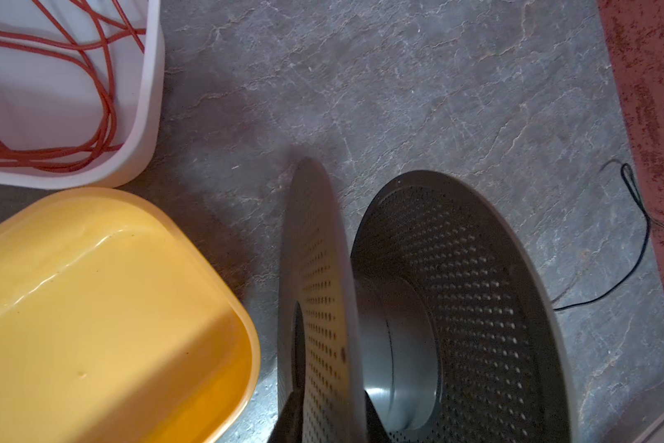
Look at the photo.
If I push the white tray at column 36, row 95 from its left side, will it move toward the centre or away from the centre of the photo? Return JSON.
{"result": "toward the centre"}

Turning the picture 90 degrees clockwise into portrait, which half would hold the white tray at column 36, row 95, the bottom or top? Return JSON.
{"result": "top"}

